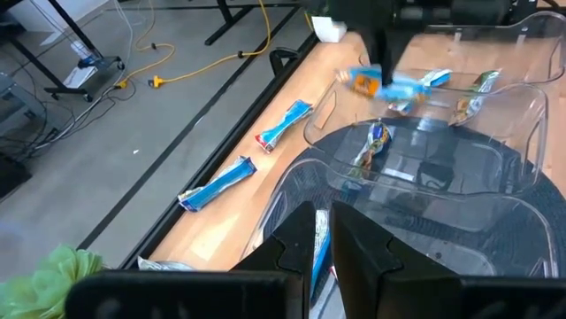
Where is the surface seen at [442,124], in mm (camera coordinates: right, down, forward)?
(258, -62, 469)

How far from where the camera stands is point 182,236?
0.460 metres

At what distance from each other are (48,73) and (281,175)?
137.52 inches

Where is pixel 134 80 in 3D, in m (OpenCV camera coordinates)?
(-1.531, -0.833, 2.888)

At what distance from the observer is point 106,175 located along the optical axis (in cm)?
203.1

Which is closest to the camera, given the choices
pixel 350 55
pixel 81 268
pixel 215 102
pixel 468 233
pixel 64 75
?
pixel 81 268

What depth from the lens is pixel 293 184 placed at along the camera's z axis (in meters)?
0.468

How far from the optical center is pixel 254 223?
442mm

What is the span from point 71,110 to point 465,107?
338.4 cm

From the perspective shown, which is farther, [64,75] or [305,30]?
[64,75]

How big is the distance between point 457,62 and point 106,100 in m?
3.050

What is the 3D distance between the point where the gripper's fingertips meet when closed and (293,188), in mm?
354

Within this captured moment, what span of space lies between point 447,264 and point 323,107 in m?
0.344

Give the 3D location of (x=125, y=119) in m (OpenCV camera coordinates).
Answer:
(-1.391, -0.374, 2.466)

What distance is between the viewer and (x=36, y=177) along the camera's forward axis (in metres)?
2.223

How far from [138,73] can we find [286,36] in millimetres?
1580

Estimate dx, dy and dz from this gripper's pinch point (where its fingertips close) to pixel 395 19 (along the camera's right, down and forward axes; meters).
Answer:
(0.090, -0.149, 0.149)

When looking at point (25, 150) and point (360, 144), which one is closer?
point (360, 144)

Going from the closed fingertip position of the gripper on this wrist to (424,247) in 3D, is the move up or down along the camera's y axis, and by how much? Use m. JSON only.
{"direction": "down", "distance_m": 0.088}

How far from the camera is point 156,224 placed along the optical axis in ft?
1.538

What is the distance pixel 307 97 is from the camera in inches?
23.73

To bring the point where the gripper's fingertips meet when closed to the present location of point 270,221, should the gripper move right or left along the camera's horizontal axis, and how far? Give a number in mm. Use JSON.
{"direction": "left", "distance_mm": 34}

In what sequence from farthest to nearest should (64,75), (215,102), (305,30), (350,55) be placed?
(64,75)
(305,30)
(215,102)
(350,55)

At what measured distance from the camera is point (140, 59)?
317.4 centimetres

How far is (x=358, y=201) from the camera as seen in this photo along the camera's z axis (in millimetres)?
419

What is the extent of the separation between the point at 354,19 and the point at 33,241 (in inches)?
91.93

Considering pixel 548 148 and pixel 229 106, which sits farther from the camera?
pixel 229 106
